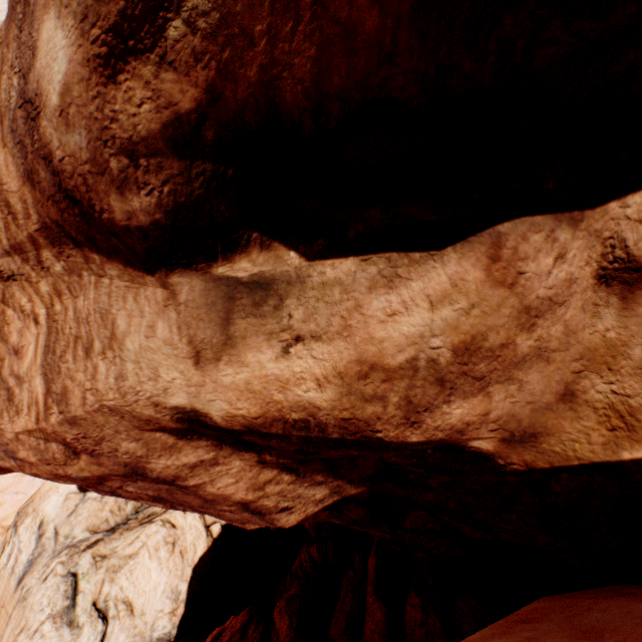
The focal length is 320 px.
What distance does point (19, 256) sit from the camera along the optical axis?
11.4 ft

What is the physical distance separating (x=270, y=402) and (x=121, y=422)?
1.93 metres

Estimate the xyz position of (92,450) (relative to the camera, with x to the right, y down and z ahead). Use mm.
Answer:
(-2798, 1593, 3936)

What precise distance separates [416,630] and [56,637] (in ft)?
35.0

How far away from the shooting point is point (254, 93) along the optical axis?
2.01m

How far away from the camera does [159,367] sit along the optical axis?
126 inches

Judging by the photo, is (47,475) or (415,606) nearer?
(47,475)

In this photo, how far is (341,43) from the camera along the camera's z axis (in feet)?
5.74

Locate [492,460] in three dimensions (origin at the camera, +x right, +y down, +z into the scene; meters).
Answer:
(1.65, 1.35, 3.10)

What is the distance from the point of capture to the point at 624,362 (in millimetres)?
2693

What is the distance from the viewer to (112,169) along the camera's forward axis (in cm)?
240

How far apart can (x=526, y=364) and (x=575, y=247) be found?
3.39 feet

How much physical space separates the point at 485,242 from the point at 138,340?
326 centimetres

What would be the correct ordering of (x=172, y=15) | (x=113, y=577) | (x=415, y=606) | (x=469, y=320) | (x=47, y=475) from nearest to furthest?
(x=172, y=15), (x=469, y=320), (x=47, y=475), (x=415, y=606), (x=113, y=577)

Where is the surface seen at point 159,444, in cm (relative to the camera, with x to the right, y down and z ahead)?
(-198, 152, 394)

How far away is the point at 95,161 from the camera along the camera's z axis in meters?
2.44

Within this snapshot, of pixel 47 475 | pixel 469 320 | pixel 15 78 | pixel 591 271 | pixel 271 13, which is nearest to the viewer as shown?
pixel 271 13

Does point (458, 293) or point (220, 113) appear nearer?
point (220, 113)

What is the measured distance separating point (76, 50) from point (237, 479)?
4.77m

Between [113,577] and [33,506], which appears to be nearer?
[113,577]

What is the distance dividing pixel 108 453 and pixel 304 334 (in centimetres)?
313

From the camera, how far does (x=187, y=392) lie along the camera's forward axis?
323 cm

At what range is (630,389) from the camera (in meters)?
2.66
